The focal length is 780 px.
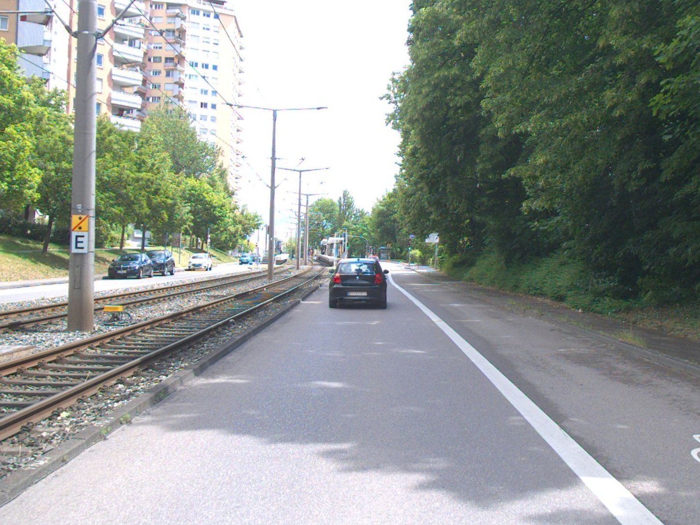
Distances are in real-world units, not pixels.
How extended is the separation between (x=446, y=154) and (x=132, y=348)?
784 inches

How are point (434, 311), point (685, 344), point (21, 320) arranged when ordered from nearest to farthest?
point (685, 344) < point (21, 320) < point (434, 311)

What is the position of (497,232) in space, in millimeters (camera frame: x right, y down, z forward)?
(6729, -1315, 35195)

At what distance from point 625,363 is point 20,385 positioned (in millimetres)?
8208

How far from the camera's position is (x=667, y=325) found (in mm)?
15465

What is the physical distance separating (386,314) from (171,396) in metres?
12.3

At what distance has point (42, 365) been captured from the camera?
11.0 metres

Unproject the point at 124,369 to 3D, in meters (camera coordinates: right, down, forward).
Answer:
(-2.84, 1.28, 10.00)

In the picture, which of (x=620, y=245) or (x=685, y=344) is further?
(x=620, y=245)

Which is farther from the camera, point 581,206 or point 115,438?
point 581,206

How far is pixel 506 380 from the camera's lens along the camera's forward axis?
379 inches

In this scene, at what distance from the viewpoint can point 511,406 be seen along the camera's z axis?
25.9ft

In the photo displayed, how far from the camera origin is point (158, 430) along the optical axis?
6.81 meters

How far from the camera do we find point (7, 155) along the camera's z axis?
3258 cm

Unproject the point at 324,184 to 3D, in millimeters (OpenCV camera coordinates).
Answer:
(-1596, -4623, 48312)

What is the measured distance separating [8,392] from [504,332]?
9692 millimetres

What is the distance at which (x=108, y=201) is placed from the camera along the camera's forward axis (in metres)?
49.7

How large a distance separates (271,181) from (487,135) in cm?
2238

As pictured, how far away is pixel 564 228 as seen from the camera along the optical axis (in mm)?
21235

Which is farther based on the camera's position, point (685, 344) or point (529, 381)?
point (685, 344)

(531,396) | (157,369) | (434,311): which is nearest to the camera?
(531,396)

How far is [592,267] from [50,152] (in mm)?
34503

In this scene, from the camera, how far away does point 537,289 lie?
90.0 ft
